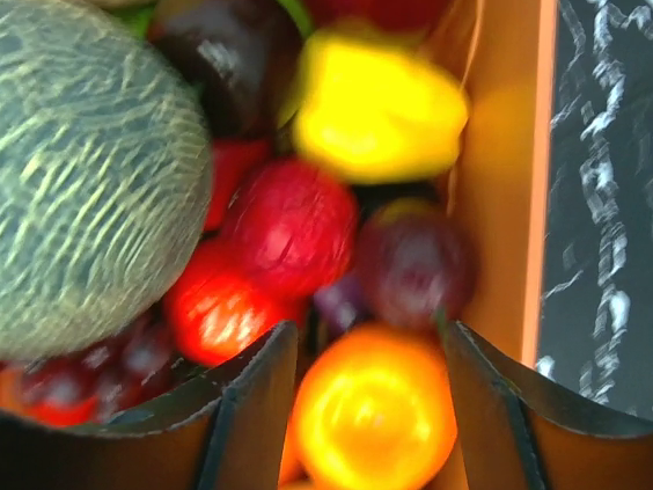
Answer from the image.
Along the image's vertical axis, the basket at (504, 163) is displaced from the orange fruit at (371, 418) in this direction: up.
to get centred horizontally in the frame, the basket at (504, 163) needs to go left.
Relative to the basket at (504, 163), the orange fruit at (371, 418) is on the left in the image.
